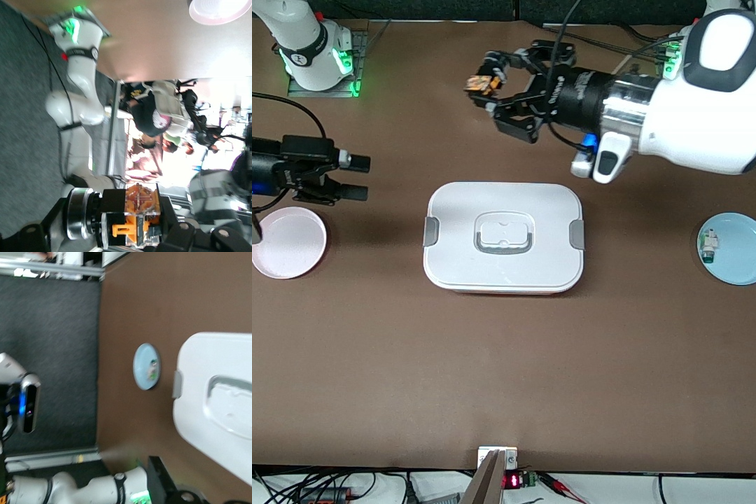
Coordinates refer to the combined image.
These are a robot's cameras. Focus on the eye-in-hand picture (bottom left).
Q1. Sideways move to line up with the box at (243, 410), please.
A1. Right by 260 mm

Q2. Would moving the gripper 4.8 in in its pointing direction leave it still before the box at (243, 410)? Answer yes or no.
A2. Yes

